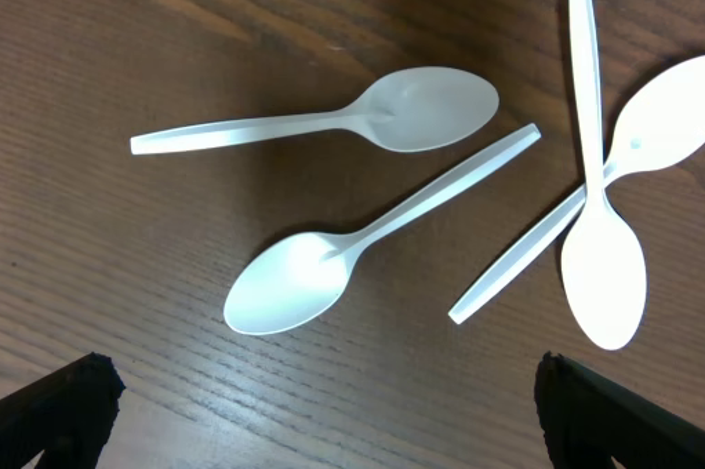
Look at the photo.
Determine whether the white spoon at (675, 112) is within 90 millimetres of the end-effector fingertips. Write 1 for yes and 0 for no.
0
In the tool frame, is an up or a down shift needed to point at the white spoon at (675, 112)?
up
